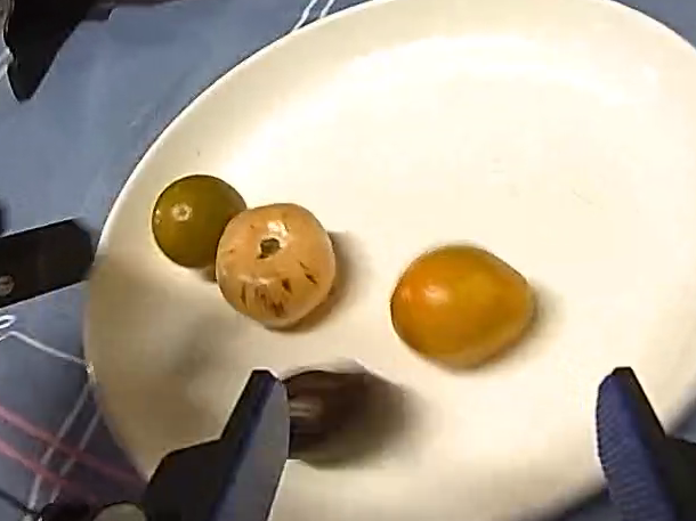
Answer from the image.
When the white plate and the brownish fruit at <464, 304> are compared by camera distance, the farther is the white plate.
The distance of the brownish fruit at <464, 304> from the white plate at <534, 124> is about 106 millimeters.
The brownish fruit at <464, 304> is roughly 39 millimeters across.
